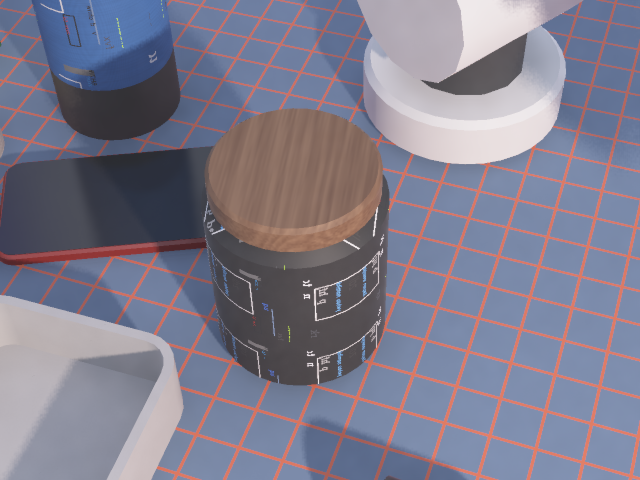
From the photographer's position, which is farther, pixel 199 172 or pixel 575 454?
pixel 199 172

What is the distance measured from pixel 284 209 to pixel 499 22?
0.608 feet

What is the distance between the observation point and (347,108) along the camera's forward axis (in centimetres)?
69.0

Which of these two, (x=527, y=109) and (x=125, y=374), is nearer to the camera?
(x=125, y=374)

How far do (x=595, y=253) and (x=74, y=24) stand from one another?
314 mm

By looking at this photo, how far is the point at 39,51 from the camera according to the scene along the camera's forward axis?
73.4 cm

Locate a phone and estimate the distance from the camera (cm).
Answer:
(103, 206), 62.8 cm

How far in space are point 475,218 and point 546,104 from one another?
0.081 meters

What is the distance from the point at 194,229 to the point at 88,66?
0.114m

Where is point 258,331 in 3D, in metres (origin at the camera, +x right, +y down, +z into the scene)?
(-0.029, 0.043, 0.520)

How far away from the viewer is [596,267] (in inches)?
23.65

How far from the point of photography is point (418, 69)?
24.44 inches

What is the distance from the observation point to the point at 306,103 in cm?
69.4

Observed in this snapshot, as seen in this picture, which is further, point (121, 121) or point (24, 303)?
point (121, 121)

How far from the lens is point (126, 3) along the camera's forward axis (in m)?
0.607

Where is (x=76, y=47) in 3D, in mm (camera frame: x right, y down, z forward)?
(-138, -109, 623)

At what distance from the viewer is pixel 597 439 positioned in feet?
1.739

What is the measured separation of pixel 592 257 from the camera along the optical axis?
605 mm
